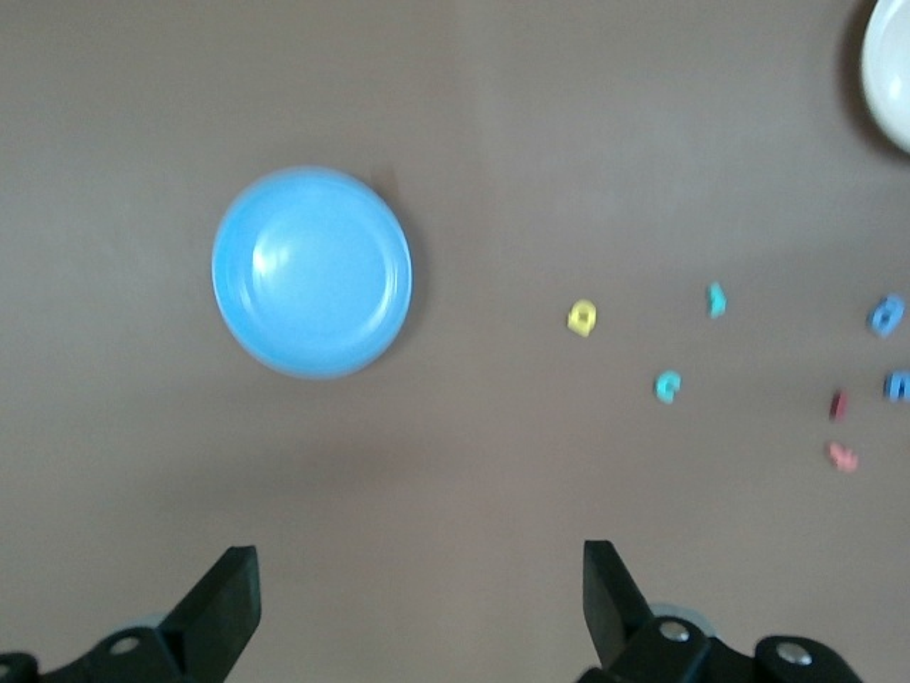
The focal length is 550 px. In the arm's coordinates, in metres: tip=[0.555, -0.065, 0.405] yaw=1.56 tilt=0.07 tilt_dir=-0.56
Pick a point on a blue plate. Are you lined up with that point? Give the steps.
Blue plate: at (310, 256)
Spot straight below the gripper: (464, 348)
Offset right in the picture ≈ -0.154 m
Offset up in the picture ≈ 0.096 m
Picture right, in the arm's axes = (cos(yaw), sin(yaw)) = (cos(1.56), sin(1.56)) = (0.011, 1.000)
Picture up, in the arm's axes = (-sin(yaw), cos(yaw)) = (-1.000, 0.011)
Move = offset right × picture right + offset up × picture up = -0.154 × (0.011, 1.000) + 0.096 × (-1.000, 0.011) = (-0.098, -0.153) m
Target = tip + move = (0.555, -0.065) + (-0.098, -0.153) = (0.457, -0.218) m
Length of the move = √((-0.098)² + (-0.153)²) = 0.182 m
Lined up (within 0.02 m)? 0.182 ≥ 0.02, so no
